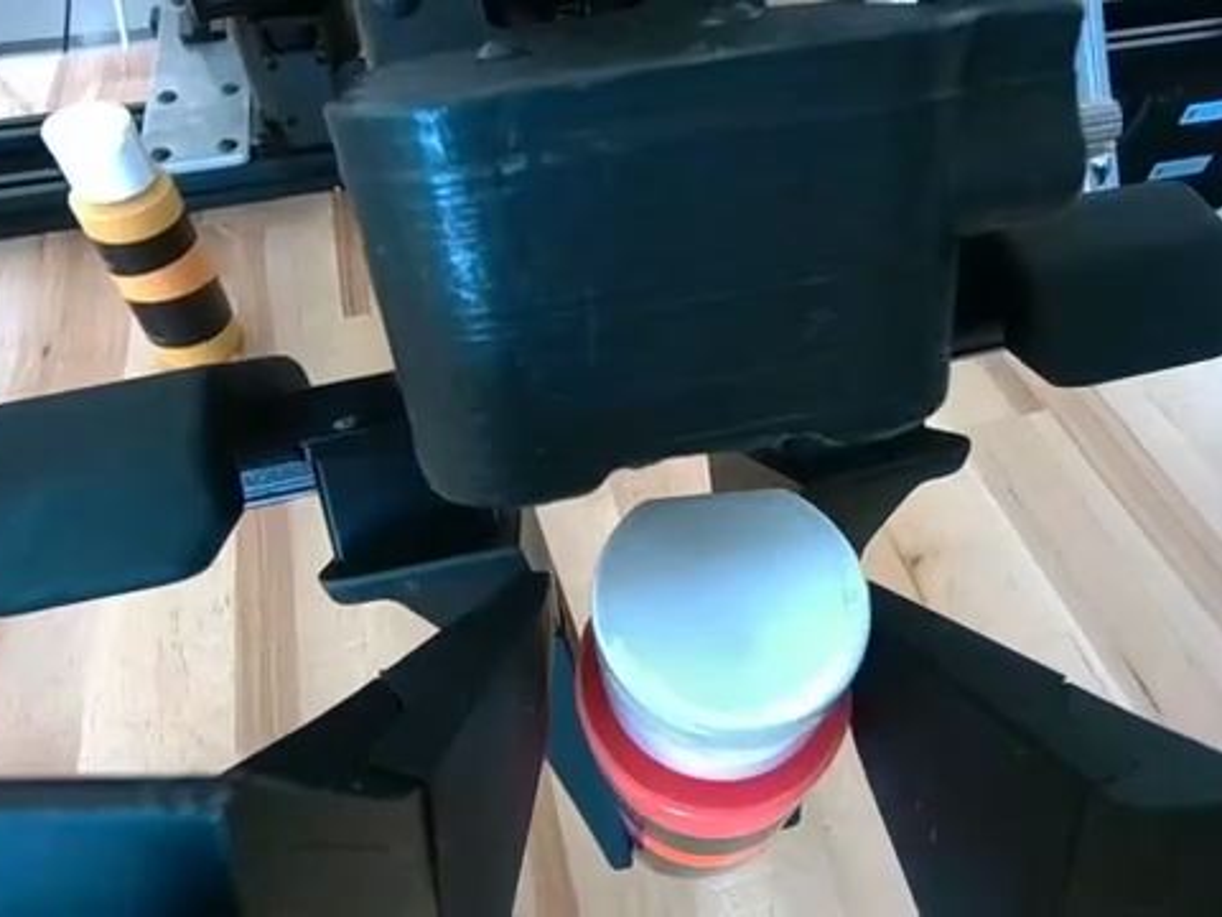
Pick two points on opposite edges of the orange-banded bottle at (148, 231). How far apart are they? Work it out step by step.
True span: about 3.2 cm
Edges: (103, 255), (187, 212)
Apparent span = sqrt((187 - 103)^2 + (255 - 212)^2) = 94 px
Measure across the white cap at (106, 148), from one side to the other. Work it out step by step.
True span: about 2.6 cm
Edges: (61, 168), (138, 135)
Apparent span = sqrt((138 - 61)^2 + (168 - 135)^2) = 84 px
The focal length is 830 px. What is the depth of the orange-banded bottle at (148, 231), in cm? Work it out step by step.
Depth = focal length * true span / apparent span = 830 * 3.2 / 94 = 28.3 cm
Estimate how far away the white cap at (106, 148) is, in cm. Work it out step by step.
Depth = focal length * true span / apparent span = 830 * 2.6 / 84 = 25.7 cm
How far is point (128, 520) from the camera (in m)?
0.105
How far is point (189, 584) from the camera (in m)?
0.272
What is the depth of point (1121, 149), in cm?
51.4
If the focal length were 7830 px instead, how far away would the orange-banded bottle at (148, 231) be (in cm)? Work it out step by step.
Depth = focal length * true span / apparent span = 7830 * 3.2 / 94 = 266.6 cm
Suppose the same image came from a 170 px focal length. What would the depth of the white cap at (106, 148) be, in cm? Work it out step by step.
Depth = focal length * true span / apparent span = 170 * 2.6 / 84 = 5.3 cm
